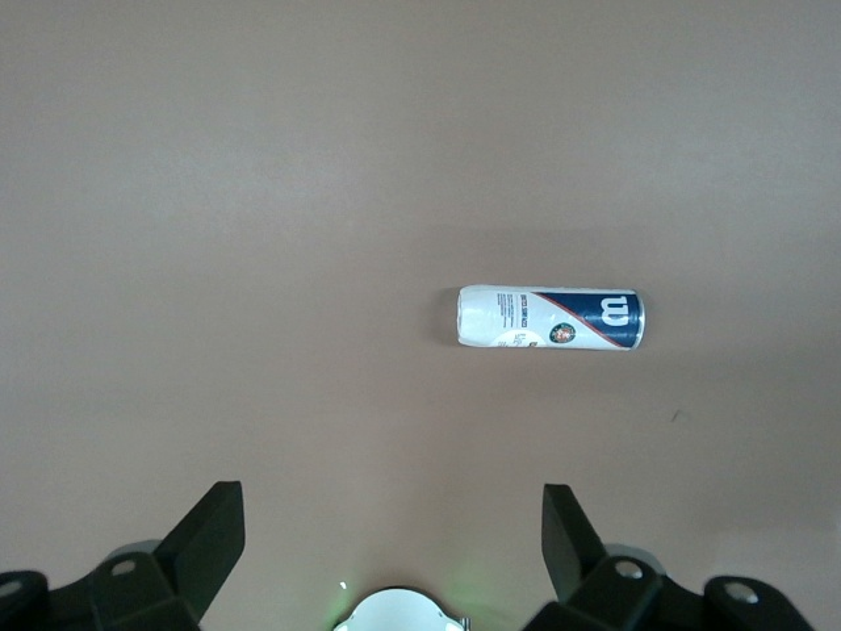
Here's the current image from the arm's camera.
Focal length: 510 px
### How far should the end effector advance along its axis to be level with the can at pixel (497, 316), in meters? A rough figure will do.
About 0.42 m, forward only.

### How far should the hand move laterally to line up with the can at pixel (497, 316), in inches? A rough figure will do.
Approximately 4 in to the right.

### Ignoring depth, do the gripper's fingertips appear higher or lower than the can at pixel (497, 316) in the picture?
The gripper's fingertips are lower in the picture.

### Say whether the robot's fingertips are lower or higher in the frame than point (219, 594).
In the frame, the robot's fingertips appear higher than point (219, 594).

